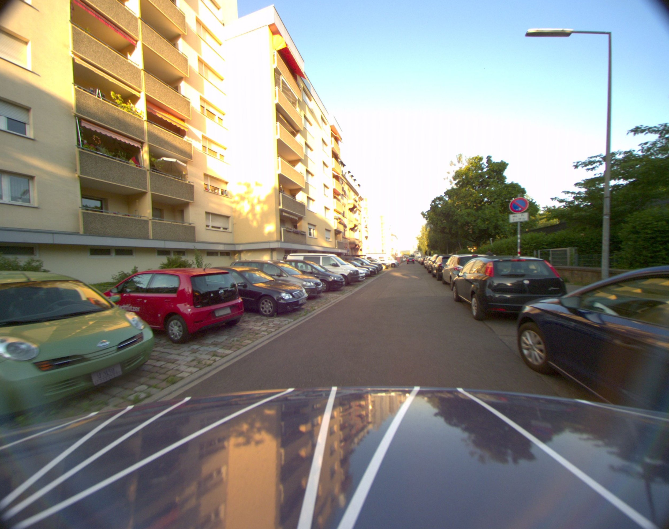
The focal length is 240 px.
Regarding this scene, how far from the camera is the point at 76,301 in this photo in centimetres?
376

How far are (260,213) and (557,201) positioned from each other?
20956 mm

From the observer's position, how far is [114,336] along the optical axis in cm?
342

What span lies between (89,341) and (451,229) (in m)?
33.5

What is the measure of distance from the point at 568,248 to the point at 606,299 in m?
15.7

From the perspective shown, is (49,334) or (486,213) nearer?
(49,334)

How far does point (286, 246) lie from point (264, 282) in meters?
10.8

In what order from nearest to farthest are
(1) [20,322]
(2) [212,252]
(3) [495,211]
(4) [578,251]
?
(1) [20,322] < (4) [578,251] < (2) [212,252] < (3) [495,211]

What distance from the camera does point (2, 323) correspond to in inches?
143

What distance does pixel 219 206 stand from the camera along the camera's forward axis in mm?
18637

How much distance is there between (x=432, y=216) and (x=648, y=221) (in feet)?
80.0

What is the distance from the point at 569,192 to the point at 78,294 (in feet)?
74.5

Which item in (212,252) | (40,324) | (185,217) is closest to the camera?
(40,324)

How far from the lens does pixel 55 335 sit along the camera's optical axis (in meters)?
3.07

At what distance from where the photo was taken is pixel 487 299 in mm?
5177

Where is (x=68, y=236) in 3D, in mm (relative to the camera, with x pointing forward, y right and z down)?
(10340, -11254, -1176)

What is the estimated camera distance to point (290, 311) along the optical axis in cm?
739

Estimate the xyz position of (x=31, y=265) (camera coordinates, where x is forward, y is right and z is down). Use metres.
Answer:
(9.82, -12.19, 0.03)

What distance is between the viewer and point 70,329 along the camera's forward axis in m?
3.30

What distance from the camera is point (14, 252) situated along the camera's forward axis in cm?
951

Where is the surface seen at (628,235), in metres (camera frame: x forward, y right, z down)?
(7.85, 9.45, -0.92)

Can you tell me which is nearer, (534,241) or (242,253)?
(534,241)
